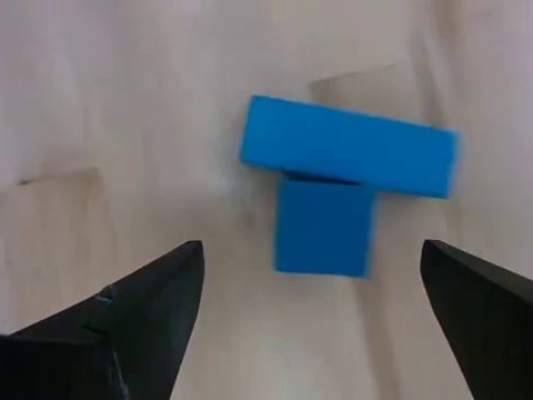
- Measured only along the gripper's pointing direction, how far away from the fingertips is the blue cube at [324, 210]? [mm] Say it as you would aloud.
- six millimetres
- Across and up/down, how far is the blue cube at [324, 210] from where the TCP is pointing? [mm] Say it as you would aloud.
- right by one millimetre, up by fourteen millimetres
